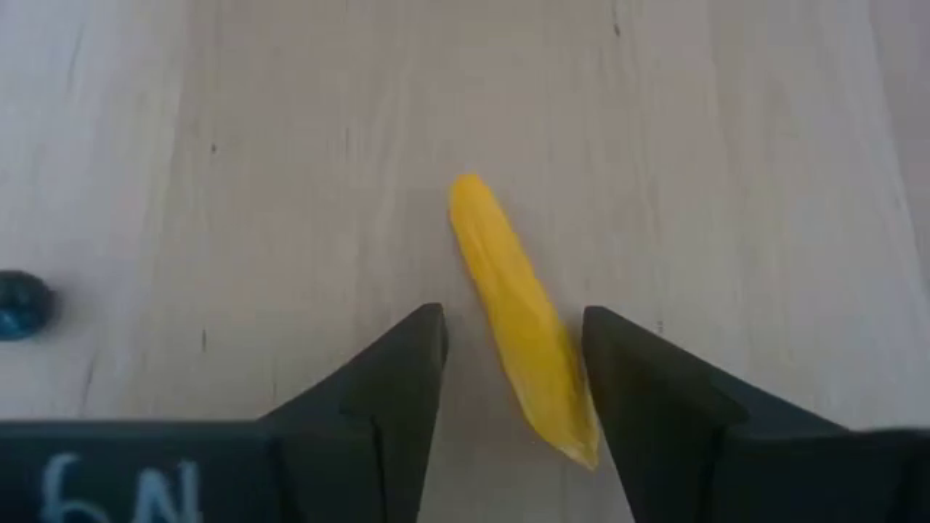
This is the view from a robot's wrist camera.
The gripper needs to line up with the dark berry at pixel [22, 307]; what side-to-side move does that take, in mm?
101 millimetres left, approximately.
